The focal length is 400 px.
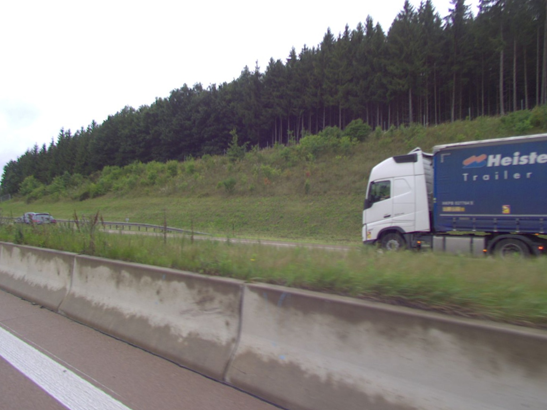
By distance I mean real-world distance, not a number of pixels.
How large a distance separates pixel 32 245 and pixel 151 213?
144 ft

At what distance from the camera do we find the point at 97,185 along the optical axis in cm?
7179

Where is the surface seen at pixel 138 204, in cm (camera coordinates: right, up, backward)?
(-1950, 9, -5688)

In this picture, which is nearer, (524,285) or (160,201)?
(524,285)

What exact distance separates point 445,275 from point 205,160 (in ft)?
219

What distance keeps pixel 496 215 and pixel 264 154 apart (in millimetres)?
48219

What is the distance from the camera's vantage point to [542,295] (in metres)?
2.37

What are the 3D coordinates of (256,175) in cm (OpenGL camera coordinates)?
(-205, 350, -4780)

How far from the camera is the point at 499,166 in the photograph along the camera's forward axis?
12616mm

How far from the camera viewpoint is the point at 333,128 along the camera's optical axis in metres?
52.3

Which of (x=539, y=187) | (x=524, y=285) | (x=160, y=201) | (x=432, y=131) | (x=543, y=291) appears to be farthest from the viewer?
(x=160, y=201)

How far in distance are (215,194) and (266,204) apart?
10.9 meters

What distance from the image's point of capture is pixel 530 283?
2.42 metres

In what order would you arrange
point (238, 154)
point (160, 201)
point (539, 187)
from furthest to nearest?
point (238, 154) → point (160, 201) → point (539, 187)

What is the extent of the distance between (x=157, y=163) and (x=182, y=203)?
28.2m

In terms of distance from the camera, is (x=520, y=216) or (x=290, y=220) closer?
(x=520, y=216)

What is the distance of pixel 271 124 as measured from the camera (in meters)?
70.7

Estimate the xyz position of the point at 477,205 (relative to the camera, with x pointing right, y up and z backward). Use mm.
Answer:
(6538, -13, -12966)

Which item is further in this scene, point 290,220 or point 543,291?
point 290,220

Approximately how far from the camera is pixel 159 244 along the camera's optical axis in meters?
6.97

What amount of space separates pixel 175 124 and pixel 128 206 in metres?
26.8

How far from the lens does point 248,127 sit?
7055cm

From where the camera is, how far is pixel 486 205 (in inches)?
533
